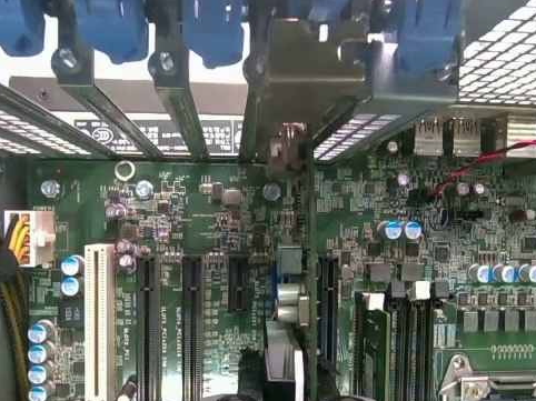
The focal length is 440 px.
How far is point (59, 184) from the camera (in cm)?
19.7
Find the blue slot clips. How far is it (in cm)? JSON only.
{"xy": [210, 8], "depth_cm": 8.1}
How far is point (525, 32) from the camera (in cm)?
10.9
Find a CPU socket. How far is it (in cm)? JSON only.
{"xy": [515, 389], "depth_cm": 21.4}
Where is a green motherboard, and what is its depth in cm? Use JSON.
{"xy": [188, 218], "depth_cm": 20.2}
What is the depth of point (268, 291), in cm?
20.5
